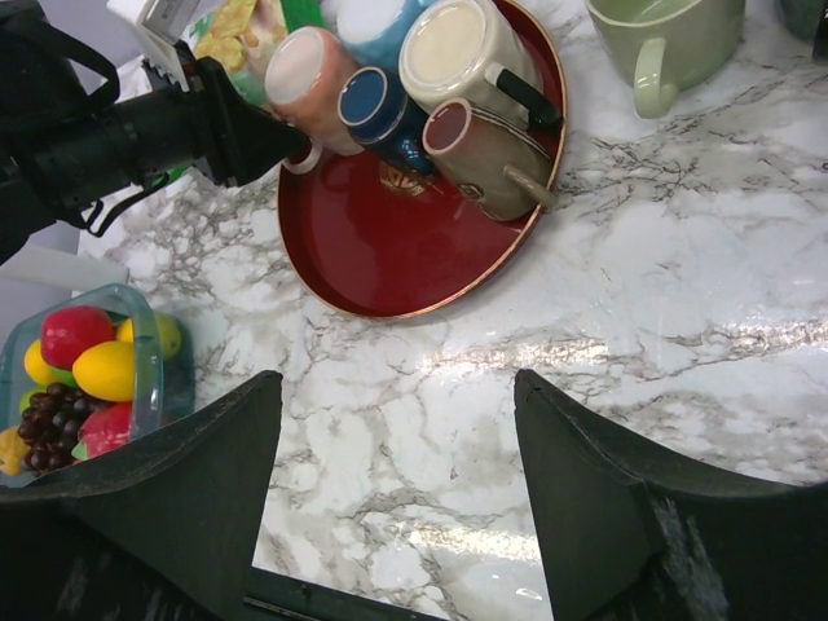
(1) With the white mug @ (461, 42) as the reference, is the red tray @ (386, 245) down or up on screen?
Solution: down
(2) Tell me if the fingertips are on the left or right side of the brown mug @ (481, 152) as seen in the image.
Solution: left
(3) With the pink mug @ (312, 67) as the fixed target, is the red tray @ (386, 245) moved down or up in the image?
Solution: up
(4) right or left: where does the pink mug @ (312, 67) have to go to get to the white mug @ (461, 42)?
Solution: right
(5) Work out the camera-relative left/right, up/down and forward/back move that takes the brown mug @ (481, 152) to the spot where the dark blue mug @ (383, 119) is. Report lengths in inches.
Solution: left by 2.7, up by 1.8, forward by 2.5
